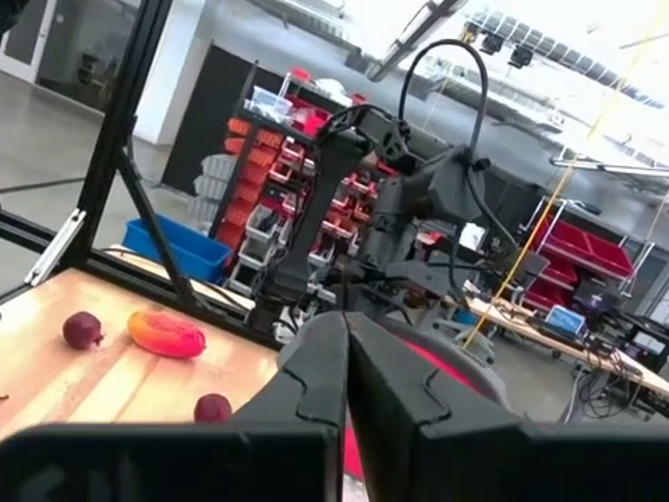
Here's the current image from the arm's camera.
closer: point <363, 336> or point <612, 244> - point <363, 336>
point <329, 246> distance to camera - 2.62 m
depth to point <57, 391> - 0.50 m
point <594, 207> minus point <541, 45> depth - 1.32 m
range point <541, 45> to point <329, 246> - 3.13 m
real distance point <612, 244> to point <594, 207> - 0.49 m
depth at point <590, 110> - 5.19 m
